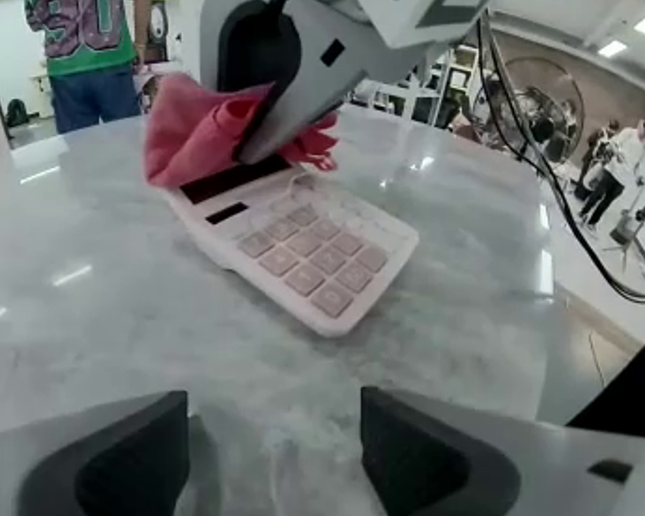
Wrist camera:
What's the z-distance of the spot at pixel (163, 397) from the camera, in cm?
about 7.5cm
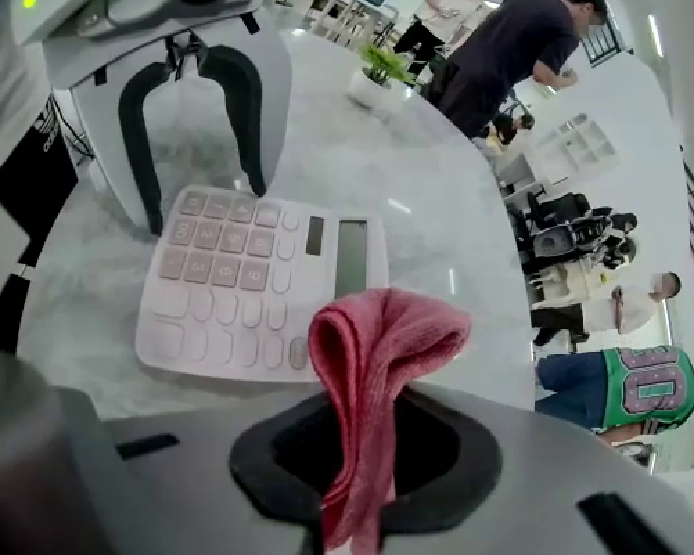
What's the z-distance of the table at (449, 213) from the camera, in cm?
about 28.3cm
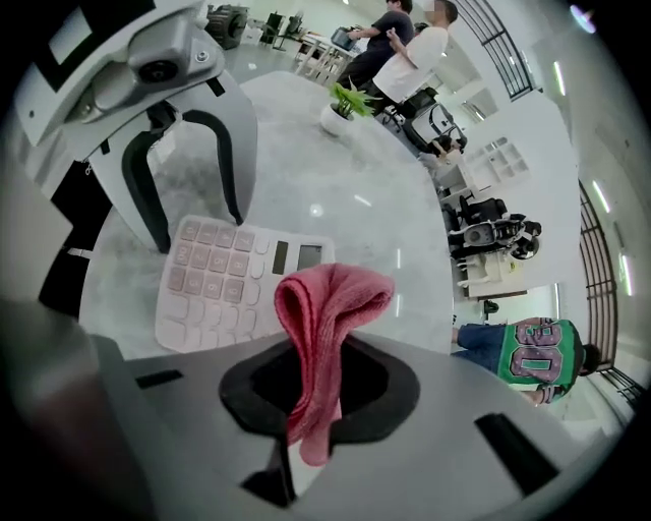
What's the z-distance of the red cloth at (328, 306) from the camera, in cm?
about 8.6cm
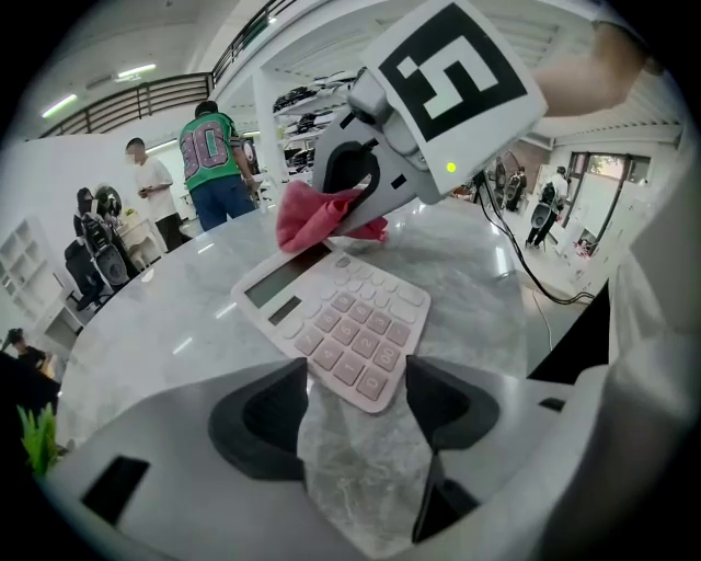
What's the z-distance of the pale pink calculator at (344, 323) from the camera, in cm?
about 12.2cm
